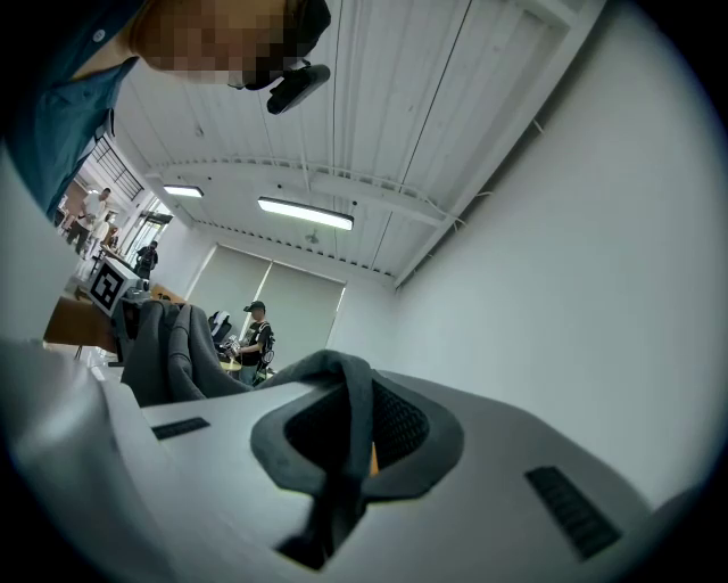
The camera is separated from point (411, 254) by 2.54m.
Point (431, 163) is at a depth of 1.22m.
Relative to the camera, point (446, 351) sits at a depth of 1.27m.
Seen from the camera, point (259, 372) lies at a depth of 1.87m.
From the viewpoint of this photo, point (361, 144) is 1.23m away.
